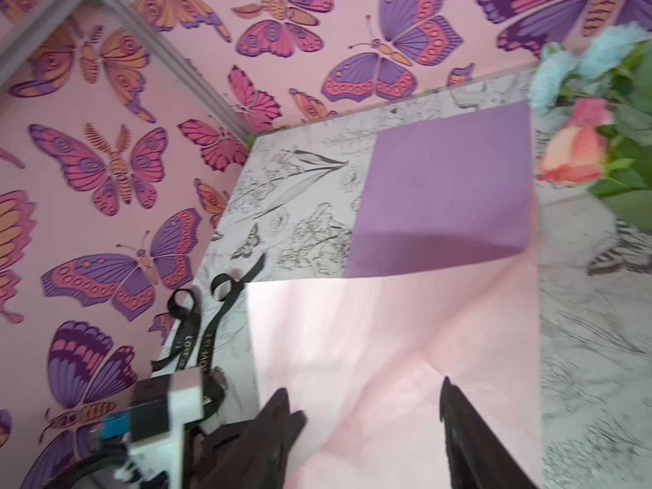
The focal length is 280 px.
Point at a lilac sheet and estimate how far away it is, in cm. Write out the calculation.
Location: (445, 207)
Endpoints: (360, 203), (532, 177)
Span in pixels = √((532 − 360)² + (203 − 177)²) = 174 px
True span ≈ 26.2 cm
Distance from the camera = focal length × true span / span in pixels = 280 × 26.2 / 174 = 42.2 cm
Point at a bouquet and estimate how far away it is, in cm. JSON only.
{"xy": [637, 89], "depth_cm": 32.8}
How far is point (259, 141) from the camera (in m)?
0.760
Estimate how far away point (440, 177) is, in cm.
44.6
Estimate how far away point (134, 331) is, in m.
0.593
